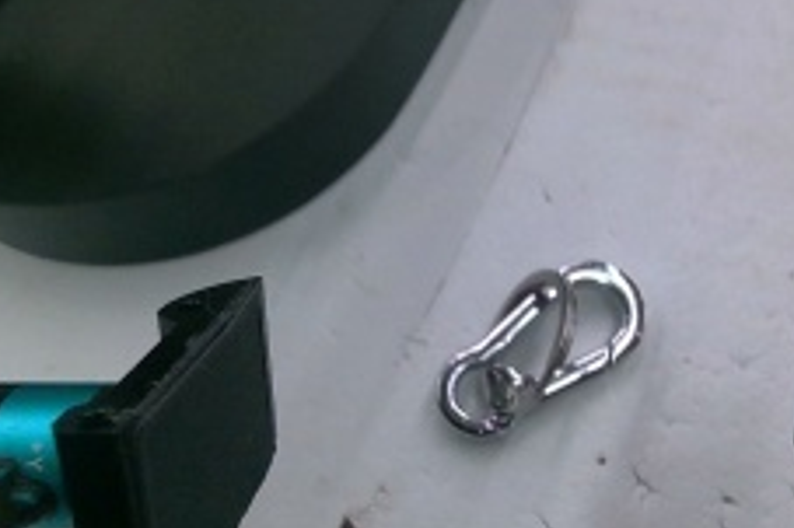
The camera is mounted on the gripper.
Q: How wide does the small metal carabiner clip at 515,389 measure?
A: 2.3cm.
